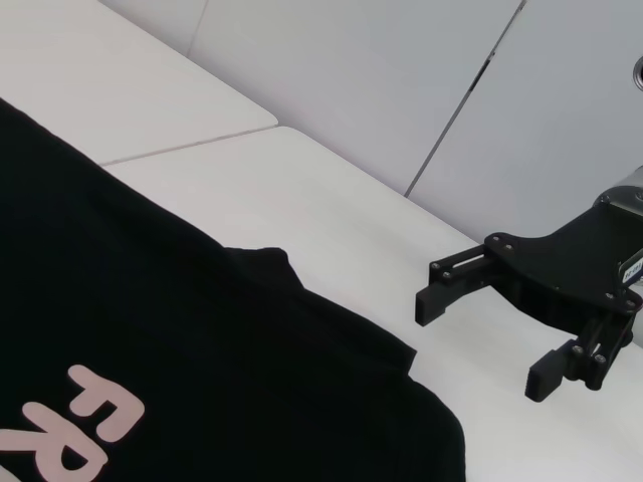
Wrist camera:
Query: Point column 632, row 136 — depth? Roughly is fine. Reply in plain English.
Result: The camera is separated from point column 632, row 136 by 68 cm.
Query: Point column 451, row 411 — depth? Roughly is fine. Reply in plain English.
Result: The camera is separated from point column 451, row 411 by 44 cm.
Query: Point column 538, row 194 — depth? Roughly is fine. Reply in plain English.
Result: The camera is separated from point column 538, row 194 by 75 cm.
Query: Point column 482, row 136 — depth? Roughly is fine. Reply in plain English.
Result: The camera is separated from point column 482, row 136 by 75 cm.
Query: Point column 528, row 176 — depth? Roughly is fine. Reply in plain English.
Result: The camera is separated from point column 528, row 176 by 75 cm.
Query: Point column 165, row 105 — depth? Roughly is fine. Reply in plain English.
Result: The camera is separated from point column 165, row 105 by 69 cm.
